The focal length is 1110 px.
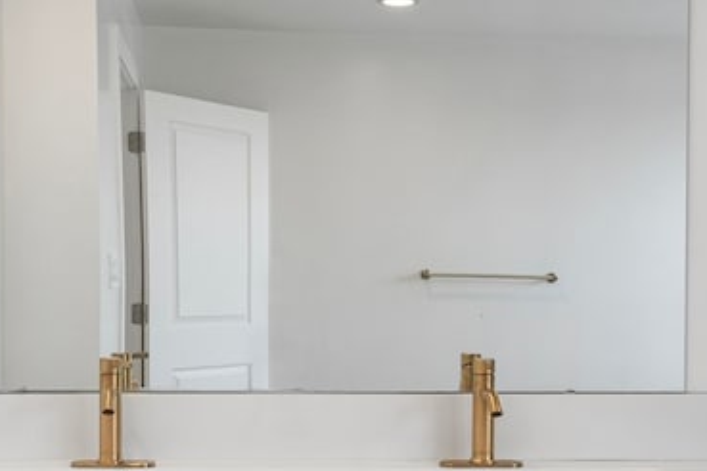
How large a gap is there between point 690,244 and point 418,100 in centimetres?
53

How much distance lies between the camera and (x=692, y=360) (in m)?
1.96

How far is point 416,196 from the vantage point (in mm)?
1960

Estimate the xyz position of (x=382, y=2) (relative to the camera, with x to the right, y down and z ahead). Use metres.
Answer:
(0.05, -0.41, 1.98)

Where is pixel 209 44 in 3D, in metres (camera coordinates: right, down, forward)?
(-0.25, -0.33, 1.94)

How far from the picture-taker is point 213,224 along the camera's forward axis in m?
1.93

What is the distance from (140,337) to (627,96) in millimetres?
945

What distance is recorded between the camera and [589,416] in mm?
1923

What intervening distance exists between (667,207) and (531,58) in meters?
0.35

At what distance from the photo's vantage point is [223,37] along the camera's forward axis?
1.95m

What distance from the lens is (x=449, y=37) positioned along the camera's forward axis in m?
1.98

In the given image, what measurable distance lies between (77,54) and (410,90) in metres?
0.58

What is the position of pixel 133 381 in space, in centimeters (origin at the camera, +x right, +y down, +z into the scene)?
(-38, 25, 189)

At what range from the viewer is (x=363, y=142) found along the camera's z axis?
1954mm

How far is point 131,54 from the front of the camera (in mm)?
1929

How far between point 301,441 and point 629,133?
2.56 ft

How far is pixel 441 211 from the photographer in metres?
1.96

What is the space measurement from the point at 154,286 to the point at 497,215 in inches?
24.0
